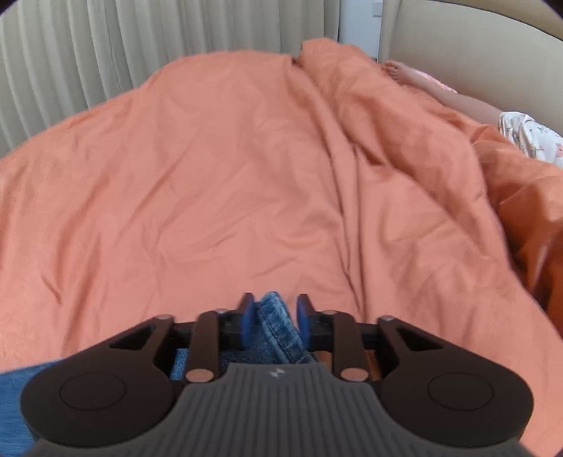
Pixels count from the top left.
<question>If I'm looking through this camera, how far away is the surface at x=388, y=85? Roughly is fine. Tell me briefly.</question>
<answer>Depth: 24 centimeters.</answer>
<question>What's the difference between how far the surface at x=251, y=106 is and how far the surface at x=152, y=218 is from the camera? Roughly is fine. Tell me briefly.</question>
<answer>Around 6 centimeters, I think.</answer>
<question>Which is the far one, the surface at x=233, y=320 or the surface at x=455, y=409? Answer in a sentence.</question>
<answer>I'd go with the surface at x=233, y=320.</answer>
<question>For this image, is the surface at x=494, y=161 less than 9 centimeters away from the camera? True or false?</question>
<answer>false</answer>
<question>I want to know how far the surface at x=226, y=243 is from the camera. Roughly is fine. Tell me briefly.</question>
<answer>Looks like 20 centimeters.</answer>
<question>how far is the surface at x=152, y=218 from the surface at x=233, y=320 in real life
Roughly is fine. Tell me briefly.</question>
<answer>About 17 centimeters, straight-line.</answer>
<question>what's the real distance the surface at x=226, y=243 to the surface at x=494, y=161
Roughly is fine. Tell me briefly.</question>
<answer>Roughly 25 centimeters.</answer>
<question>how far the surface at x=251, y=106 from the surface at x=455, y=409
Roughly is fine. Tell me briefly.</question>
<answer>roughly 32 centimeters</answer>
